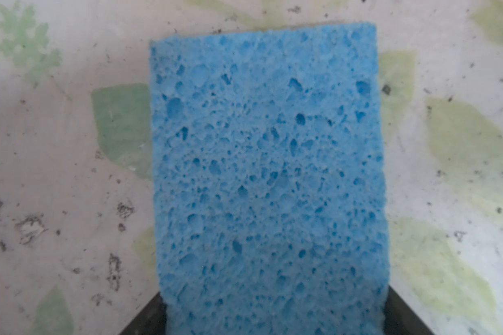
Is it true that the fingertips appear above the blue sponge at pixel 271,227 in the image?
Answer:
No.
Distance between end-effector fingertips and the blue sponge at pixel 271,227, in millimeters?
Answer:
The fingertips are 30 millimeters from the blue sponge at pixel 271,227.
